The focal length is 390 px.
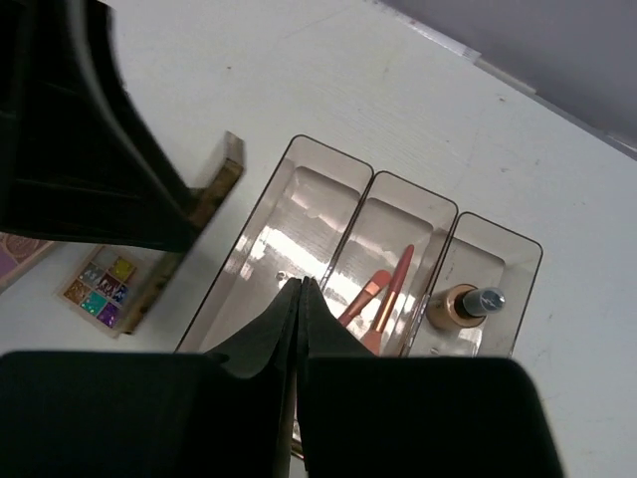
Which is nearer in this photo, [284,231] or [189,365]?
[189,365]

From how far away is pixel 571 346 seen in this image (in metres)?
0.369

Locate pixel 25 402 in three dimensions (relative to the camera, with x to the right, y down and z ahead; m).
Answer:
(-0.024, 0.013, 0.032)

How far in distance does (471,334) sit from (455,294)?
7.0 cm

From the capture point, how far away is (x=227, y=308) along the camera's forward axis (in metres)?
0.361

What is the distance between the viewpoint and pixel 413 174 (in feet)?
1.328

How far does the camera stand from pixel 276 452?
0.070 m

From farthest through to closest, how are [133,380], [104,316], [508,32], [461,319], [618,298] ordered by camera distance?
[508,32] → [618,298] → [104,316] → [461,319] → [133,380]

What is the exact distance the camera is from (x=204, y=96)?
0.415 meters

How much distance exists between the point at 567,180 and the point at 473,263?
0.146 meters

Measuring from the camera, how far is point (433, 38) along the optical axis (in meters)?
0.449

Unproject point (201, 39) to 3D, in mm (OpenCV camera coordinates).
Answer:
(-131, -230, 433)

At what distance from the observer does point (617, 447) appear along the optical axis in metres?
0.348

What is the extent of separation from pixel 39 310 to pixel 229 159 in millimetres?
279

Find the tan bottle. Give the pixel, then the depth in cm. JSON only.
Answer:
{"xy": [460, 306], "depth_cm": 31.1}

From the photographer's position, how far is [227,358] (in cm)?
7.5

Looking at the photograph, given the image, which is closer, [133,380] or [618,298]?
[133,380]
